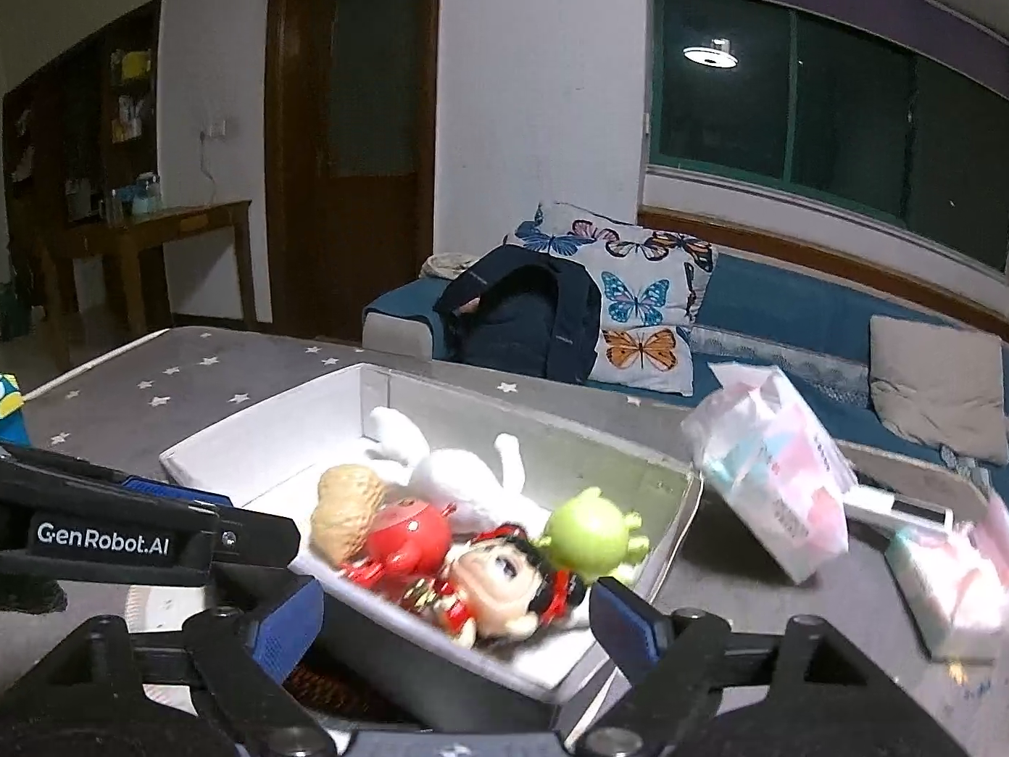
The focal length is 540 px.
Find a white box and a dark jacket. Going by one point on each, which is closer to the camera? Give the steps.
White box: pixel (267, 454), depth ≈ 38.6 cm
Dark jacket: pixel (533, 323), depth ≈ 131.4 cm
Comparison: 38.6 < 131.4
Closer to the camera: white box
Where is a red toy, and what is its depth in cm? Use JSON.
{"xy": [409, 542], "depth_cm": 28.7}
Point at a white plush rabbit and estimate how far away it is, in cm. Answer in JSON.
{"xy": [445, 477], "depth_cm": 33.2}
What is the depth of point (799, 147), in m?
1.830
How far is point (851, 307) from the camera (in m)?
1.443
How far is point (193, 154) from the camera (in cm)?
224.6
